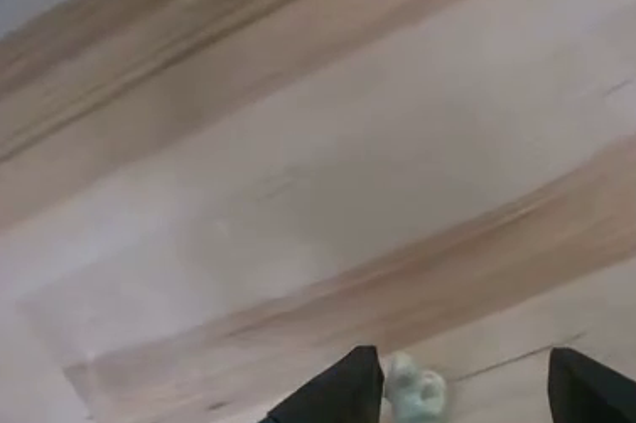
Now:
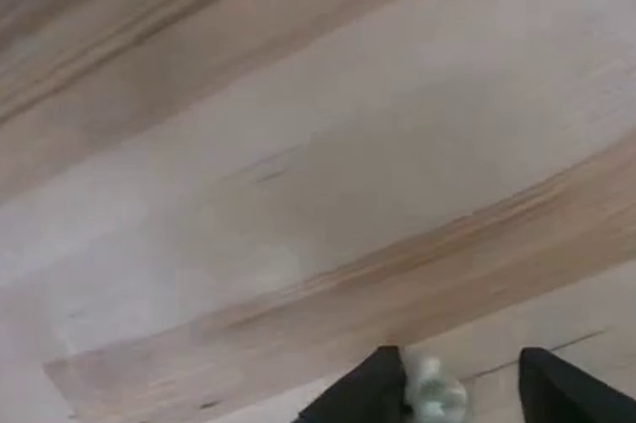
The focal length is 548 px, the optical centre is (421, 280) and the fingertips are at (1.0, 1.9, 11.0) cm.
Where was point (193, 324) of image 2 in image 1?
[204, 328]
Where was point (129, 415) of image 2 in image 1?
[141, 416]
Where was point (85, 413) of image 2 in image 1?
[100, 415]
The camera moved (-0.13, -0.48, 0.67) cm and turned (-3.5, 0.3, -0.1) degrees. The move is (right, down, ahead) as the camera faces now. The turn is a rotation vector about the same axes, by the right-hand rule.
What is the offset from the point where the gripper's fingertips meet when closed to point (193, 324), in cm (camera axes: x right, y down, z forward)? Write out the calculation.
In image 1: (204, 328)
Lens distortion: small
With the camera's turn undone = (204, 328) rotated by (3.5, -0.3, 0.1) degrees = (201, 294)
Parallax in y = 294 − 324 = -30 px
Pixels from centre = 294 − 280 = 14 px
Depth = (focal length × move down − pixels from centre × move ahead) ÷ parallax = (548 × (-0.48) − 14 × 0.67) ÷ (-30) = (-263.04 − 9.38) ÷ (-30) = -272.42 ÷ (-30) = 9.1 cm
Right of the camera = (x − centre x) × depth ÷ focal length = (193 − 421) × 9.1 ÷ 548 = -3.8 cm
Down from the camera = (y − centre y) × depth ÷ focal length = (324 − 280) × 9.1 ÷ 548 = 0.7 cm
From the fingertips = (right, down, depth) − fingertips = (-3.8, 0.7, 9.1) − (1.0, 1.9, 11.0) = (-4.8, -1.2, -1.9) cm
Between the fingers? maybe
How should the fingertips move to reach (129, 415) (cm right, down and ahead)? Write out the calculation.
In image 1: (141, 416)
Lens distortion: small
With the camera's turn undone = (141, 416) rotated by (3.5, -0.3, 0.1) degrees = (141, 381)
Parallax in y = 381 − 415 = -34 px
Pixels from centre = 381 − 280 = 101 px
Depth = (focal length × move down − pixels from centre × move ahead) ÷ parallax = (548 × (-0.48) − 101 × 0.67) ÷ (-34) = (-263.04 − 67.67) ÷ (-34) = -330.71 ÷ (-34) = 9.7 cm
Right of the camera = (x − centre x) × depth ÷ focal length = (129 − 421) × 9.7 ÷ 548 = -5.2 cm
Down from the camera = (y − centre y) × depth ÷ focal length = (415 − 280) × 9.7 ÷ 548 = 2.4 cm
From the fingertips = (right, down, depth) − fingertips = (-5.2, 2.4, 9.7) − (1.0, 1.9, 11.0) = (-6.2, 0.5, -1.3) cm
Between the fingers? no
